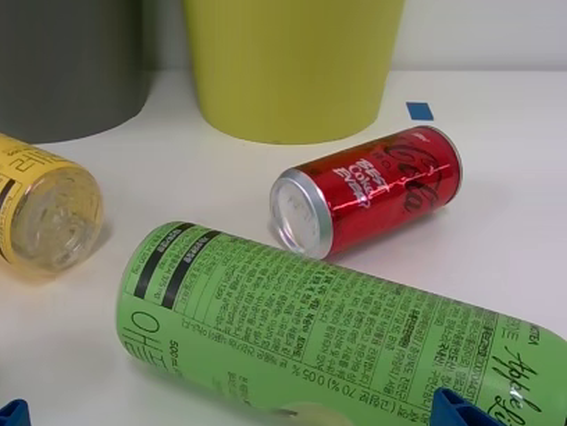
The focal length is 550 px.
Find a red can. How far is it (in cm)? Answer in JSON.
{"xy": [331, 205], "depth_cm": 27.7}
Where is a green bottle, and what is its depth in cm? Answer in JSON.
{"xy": [366, 364], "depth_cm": 17.7}
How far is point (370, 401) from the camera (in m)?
0.18
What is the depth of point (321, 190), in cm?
27.8
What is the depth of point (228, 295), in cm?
19.9
